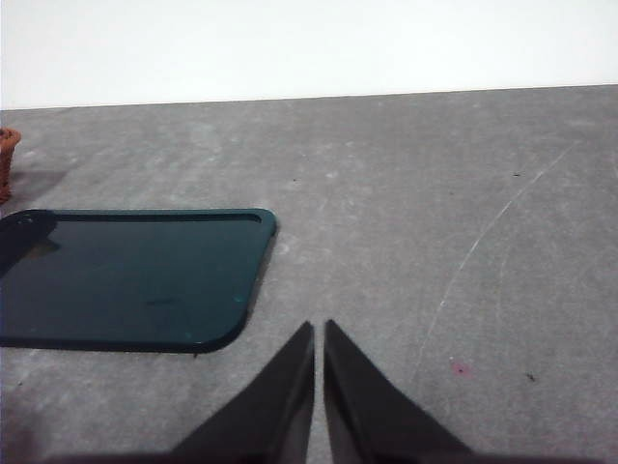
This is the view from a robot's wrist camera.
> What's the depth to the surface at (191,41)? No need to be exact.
It's roughly 65 centimeters from the lens.
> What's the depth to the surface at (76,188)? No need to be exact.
It's roughly 48 centimeters from the lens.
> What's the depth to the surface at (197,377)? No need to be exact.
It's roughly 26 centimeters from the lens.
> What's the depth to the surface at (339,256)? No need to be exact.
It's roughly 34 centimeters from the lens.
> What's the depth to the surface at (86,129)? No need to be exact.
It's roughly 64 centimeters from the lens.
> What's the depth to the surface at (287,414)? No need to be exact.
It's roughly 8 centimeters from the lens.
